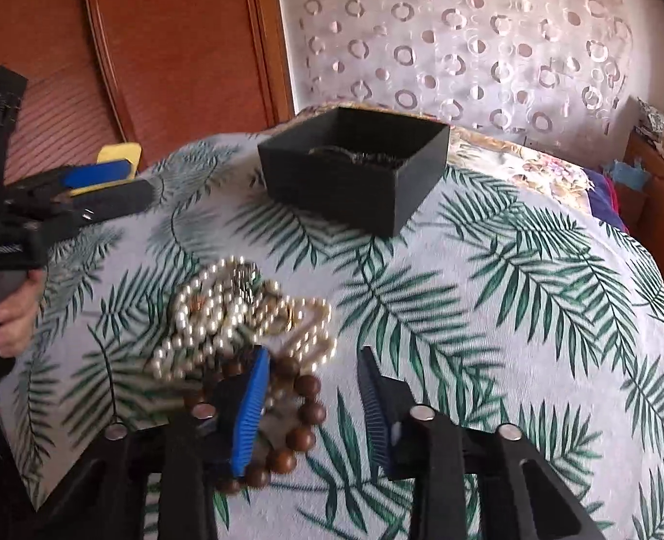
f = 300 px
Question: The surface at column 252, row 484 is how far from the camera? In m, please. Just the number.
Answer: 0.101

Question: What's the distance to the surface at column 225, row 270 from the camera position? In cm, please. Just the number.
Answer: 20.7

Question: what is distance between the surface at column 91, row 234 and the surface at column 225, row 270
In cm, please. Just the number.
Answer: 22.9

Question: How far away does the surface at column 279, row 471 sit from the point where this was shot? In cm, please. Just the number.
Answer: 10.7

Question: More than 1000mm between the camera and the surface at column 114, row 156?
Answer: no

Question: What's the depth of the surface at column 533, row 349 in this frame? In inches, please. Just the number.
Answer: 5.7

